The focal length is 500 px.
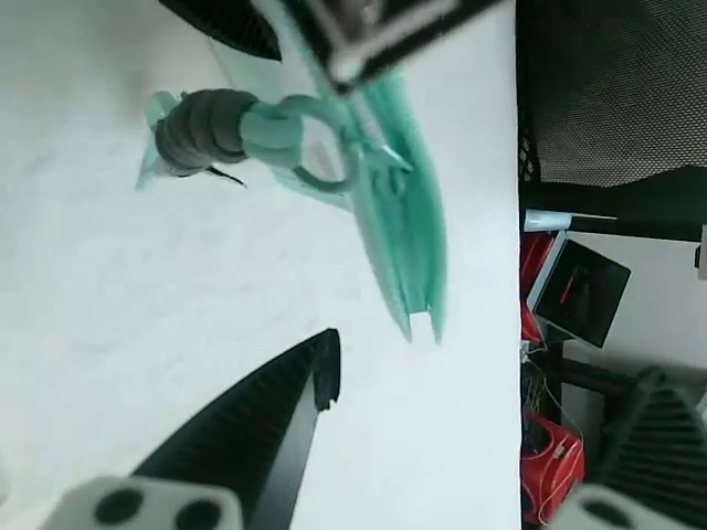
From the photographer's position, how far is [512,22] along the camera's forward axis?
54.6 centimetres

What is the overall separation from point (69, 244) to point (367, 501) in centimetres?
36.9

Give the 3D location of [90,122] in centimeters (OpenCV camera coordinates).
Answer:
(-12.1, -6.4, 23.8)

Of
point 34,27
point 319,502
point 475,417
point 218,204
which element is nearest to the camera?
point 34,27

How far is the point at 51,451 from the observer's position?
0.248 metres

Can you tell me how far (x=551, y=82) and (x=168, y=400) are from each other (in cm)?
51.0

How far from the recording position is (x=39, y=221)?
228 mm

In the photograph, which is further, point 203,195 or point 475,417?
point 475,417

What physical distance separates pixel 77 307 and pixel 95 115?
0.306ft

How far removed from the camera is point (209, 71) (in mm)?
281

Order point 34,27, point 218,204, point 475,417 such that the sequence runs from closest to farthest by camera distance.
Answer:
point 34,27 → point 218,204 → point 475,417

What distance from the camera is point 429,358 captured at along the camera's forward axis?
526 mm

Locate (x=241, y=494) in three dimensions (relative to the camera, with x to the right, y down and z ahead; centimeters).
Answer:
(-1.7, 3.8, 8.0)

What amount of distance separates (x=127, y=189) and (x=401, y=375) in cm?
32.3

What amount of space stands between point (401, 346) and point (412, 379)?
0.049 metres

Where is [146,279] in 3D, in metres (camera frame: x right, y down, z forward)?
(-0.109, 0.012, 0.273)

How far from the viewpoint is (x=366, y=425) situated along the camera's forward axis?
0.456 m

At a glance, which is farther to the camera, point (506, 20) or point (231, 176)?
point (506, 20)

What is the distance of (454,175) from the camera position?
50.3cm

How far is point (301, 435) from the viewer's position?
0.108m

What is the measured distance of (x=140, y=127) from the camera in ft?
0.841

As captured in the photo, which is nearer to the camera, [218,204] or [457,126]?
[218,204]

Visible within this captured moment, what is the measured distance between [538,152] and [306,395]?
565mm
